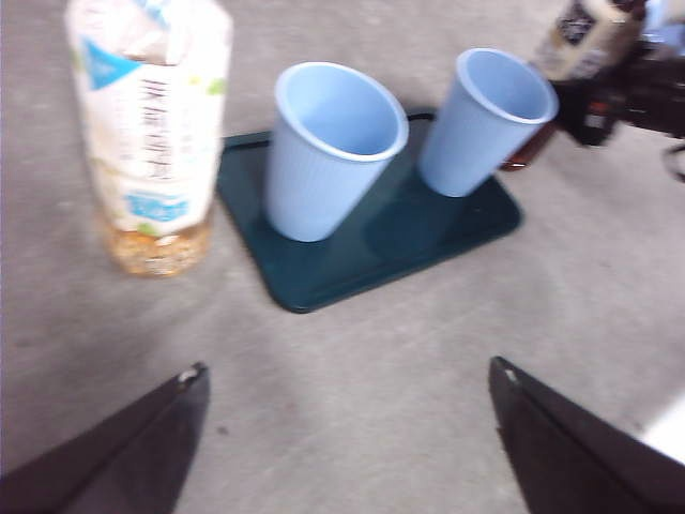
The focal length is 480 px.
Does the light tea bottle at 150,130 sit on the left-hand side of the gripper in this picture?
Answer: yes
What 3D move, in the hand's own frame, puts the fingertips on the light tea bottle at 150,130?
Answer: left by 8.8 centimeters / up by 4.9 centimeters / forward by 11.4 centimeters
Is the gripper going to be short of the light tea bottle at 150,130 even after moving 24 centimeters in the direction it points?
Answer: no
